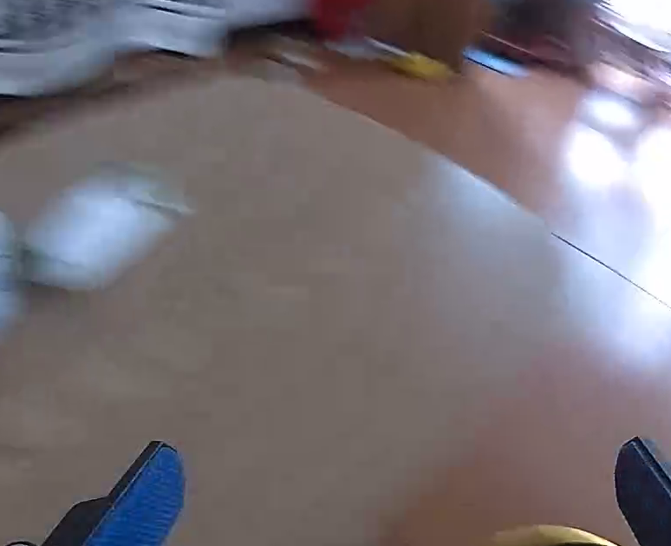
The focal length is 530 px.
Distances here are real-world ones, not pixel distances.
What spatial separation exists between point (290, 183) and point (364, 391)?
0.700ft

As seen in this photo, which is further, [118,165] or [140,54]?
[140,54]

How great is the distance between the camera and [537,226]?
409 mm

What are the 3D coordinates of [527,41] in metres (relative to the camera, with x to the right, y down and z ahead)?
(0.903, -1.138, 2.301)

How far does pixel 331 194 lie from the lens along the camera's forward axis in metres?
0.421

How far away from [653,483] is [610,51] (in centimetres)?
279.4

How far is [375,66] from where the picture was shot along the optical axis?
6.866ft

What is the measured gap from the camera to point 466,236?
38.8 cm

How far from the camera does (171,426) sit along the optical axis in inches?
9.90

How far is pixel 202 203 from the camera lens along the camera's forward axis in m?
0.405

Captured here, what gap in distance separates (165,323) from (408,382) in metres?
0.146

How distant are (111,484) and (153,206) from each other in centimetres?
20.5

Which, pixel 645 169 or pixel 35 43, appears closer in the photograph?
pixel 35 43

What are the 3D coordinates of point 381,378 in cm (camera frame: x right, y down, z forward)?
(2.5, 5.7, 28.2)

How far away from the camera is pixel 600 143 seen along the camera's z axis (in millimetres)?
1713

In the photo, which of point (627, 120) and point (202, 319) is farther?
point (627, 120)

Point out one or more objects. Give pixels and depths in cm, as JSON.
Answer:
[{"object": "white packet", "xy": [98, 235], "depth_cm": 32.9}, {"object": "round wooden table", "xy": [306, 339], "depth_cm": 30.1}]

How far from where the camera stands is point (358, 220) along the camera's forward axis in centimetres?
39.7
